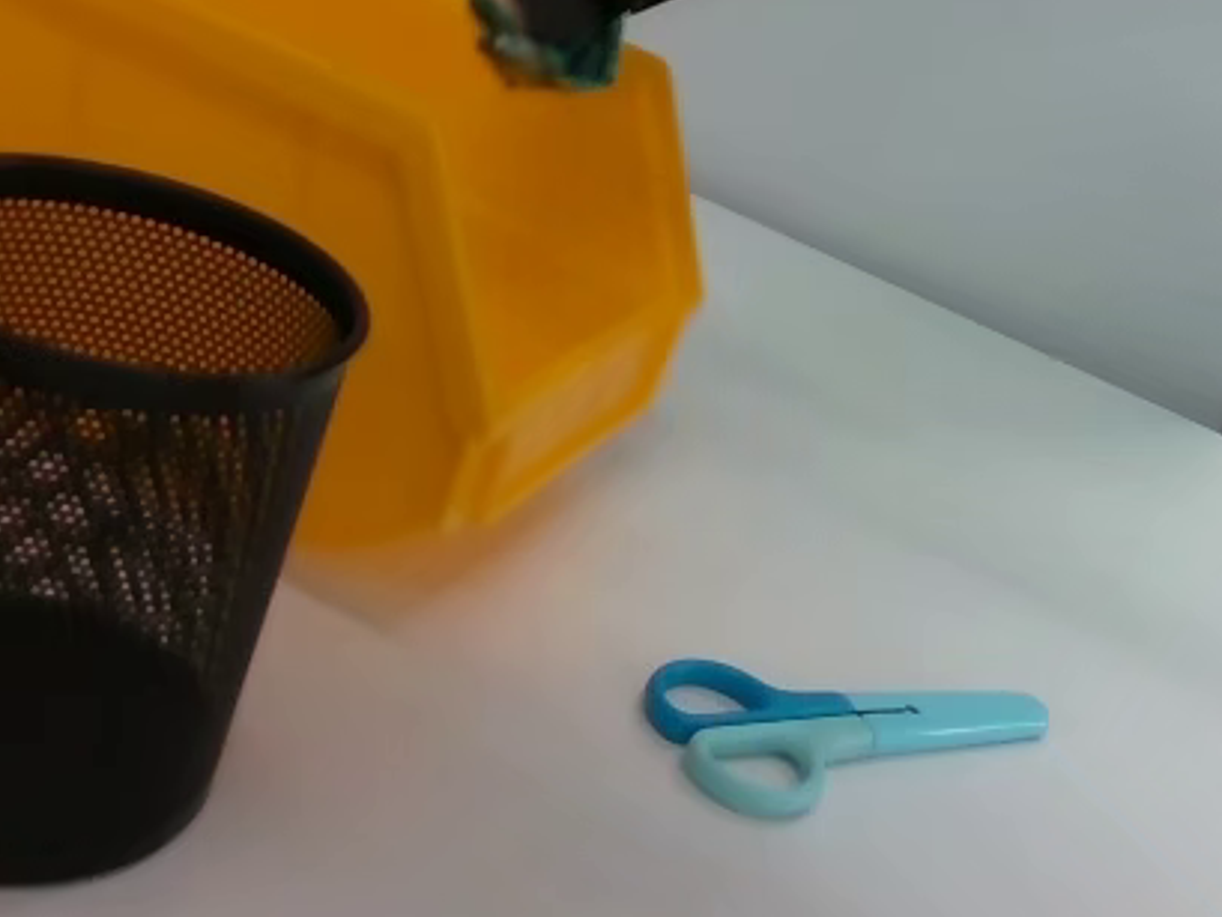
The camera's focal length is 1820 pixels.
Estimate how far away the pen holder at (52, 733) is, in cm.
33.5
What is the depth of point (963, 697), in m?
0.485
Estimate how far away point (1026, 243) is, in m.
0.816
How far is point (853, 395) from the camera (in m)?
0.677
